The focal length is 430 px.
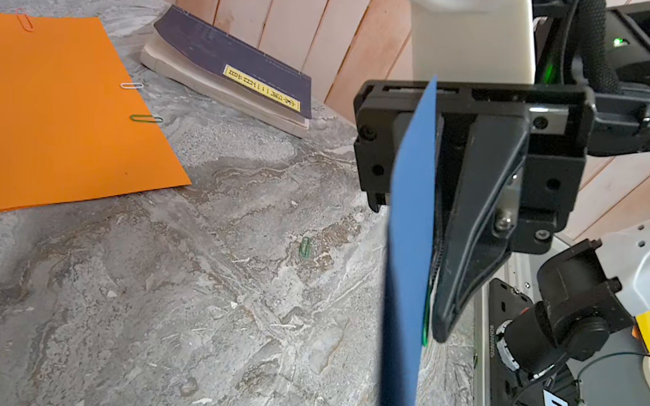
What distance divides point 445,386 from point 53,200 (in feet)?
1.179

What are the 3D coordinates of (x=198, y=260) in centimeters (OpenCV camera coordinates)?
(-10.3, 4.7, 37.2)

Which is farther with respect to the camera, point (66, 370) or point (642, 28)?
point (66, 370)

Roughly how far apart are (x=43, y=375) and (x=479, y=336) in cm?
38.8

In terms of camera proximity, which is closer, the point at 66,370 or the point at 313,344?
the point at 66,370

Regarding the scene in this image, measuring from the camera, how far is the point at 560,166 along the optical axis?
0.559ft

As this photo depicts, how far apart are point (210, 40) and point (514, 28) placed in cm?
46.8

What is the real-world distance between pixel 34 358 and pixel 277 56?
50.6 centimetres

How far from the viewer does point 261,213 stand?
43.4cm

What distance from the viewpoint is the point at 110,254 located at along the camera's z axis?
0.345 metres

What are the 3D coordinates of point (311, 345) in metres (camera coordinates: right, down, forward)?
(-0.011, 0.116, 0.360)

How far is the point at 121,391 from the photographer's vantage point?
28.4 centimetres

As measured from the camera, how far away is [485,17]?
14.9cm

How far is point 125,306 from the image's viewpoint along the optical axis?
324 millimetres

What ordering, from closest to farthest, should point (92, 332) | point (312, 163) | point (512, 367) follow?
point (92, 332)
point (512, 367)
point (312, 163)

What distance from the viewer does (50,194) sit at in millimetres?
359

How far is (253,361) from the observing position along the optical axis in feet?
1.083
